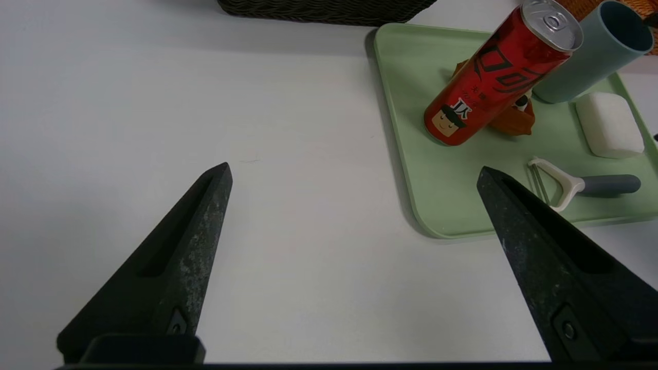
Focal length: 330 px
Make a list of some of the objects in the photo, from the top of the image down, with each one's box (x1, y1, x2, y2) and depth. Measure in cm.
1. red soda can: [424, 0, 583, 145]; 23.7 cm
2. light blue cup: [534, 0, 654, 103]; 38.3 cm
3. green tray: [375, 24, 658, 238]; 40.2 cm
4. white soap bar: [576, 92, 644, 158]; 40.7 cm
5. vegetable peeler: [528, 157, 641, 212]; 38.0 cm

